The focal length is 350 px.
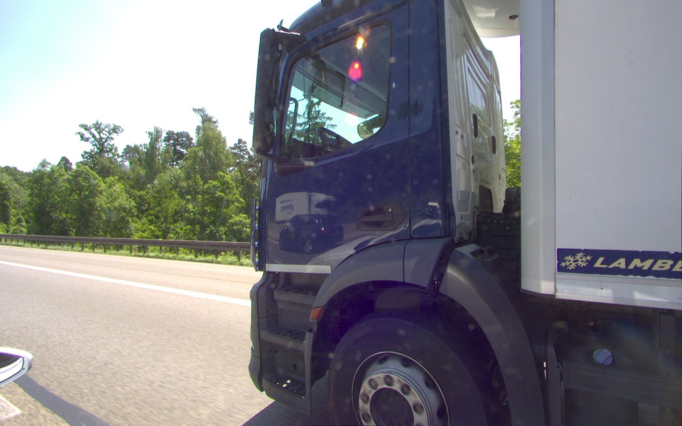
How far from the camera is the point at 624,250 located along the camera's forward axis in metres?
1.32

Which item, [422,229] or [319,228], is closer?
[422,229]

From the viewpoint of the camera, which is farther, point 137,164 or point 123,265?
point 137,164

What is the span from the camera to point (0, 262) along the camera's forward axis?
523 inches

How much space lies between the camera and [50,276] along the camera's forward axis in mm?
9841

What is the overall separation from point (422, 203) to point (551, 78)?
78cm

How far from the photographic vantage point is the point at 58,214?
50.5m

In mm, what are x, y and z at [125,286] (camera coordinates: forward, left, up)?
(8245, 5102, -1522)

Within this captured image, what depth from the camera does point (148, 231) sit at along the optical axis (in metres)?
30.4

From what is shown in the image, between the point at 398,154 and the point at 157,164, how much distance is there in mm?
56059

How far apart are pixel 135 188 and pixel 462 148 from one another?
59.2 m

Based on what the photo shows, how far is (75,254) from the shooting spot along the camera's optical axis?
16851 mm

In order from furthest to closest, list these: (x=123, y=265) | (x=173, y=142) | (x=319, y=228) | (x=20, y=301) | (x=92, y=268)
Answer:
1. (x=173, y=142)
2. (x=123, y=265)
3. (x=92, y=268)
4. (x=20, y=301)
5. (x=319, y=228)

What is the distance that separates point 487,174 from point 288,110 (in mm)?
1199

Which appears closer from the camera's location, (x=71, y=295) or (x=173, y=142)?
(x=71, y=295)

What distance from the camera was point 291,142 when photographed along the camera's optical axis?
7.35ft

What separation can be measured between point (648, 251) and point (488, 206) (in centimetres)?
86

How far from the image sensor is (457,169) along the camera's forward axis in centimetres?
177

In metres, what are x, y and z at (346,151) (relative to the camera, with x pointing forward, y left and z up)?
(2.19, -0.03, 0.41)

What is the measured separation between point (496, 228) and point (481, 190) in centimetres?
58

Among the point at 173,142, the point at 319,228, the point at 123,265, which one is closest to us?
the point at 319,228

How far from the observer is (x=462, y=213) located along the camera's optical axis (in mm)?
1758

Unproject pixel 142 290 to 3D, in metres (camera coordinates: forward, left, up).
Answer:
(7.76, 4.44, -1.51)
